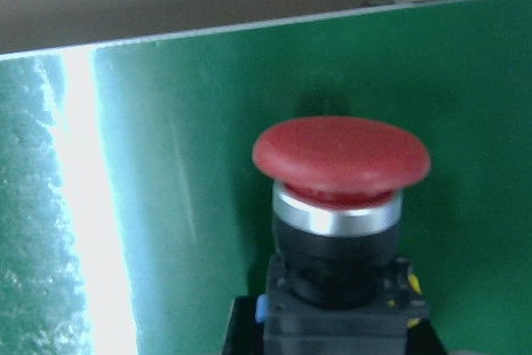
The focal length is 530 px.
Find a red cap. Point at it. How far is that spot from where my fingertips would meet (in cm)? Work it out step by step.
Where the fingertips would meet: at (324, 328), depth ≈ 16.0 cm
Red cap: at (340, 162), depth ≈ 11.8 cm
Ahead = object depth - fingertip depth = 11.8 - 16.0 = -4.2 cm
Right of the fingertips ≈ 0.1 cm
Down from the fingertips ≈ -5.2 cm
Straight-line distance = sqrt(ahead^2 + right^2 + down^2) = sqrt((-4.2)^2 + 0.1^2 + (-5.2)^2) = 6.7 cm
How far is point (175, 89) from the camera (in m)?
0.14
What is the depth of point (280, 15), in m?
0.21
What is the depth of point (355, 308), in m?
0.13
